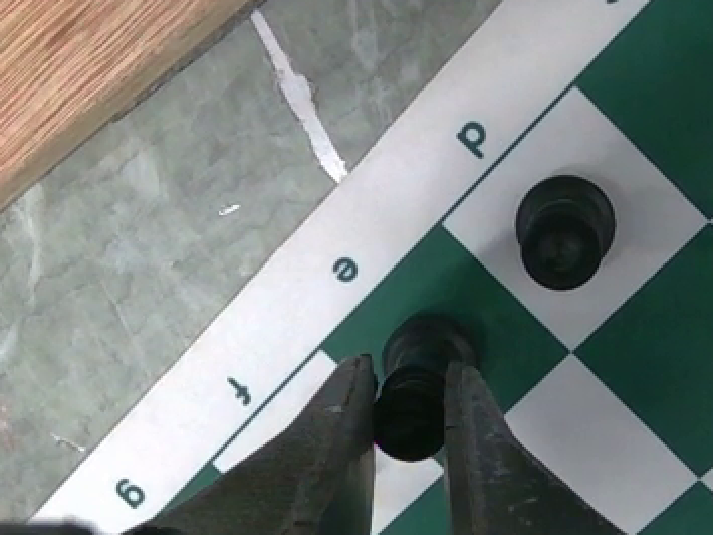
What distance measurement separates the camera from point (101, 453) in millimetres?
200

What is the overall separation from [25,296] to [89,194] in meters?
0.029

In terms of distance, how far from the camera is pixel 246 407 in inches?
7.47

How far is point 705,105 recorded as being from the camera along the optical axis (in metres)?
0.156

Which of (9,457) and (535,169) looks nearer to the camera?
(535,169)

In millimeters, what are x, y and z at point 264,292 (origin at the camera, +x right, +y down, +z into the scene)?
(-18, 5, 184)

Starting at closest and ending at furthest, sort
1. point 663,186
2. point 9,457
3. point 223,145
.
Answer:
point 663,186 < point 223,145 < point 9,457

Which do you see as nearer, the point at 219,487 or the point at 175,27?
the point at 219,487

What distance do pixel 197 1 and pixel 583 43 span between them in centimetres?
7.2

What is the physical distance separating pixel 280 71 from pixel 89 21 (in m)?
0.036

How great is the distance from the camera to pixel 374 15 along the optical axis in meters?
0.170

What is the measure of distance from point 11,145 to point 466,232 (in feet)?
0.298

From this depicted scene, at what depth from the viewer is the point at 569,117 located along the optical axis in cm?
16.3

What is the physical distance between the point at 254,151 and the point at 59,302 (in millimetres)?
57

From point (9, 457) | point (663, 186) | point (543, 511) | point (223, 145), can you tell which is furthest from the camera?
point (9, 457)

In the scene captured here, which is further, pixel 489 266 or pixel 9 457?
pixel 9 457

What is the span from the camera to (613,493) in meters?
0.173

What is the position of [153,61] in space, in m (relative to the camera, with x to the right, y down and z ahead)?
(-0.038, -0.039, 0.171)

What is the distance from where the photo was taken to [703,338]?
0.164 meters

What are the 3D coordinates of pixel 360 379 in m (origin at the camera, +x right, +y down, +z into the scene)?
(0.001, 0.017, 0.132)

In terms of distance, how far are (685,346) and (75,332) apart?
5.13 inches

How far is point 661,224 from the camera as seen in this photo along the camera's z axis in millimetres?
162

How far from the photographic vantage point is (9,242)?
0.649 ft
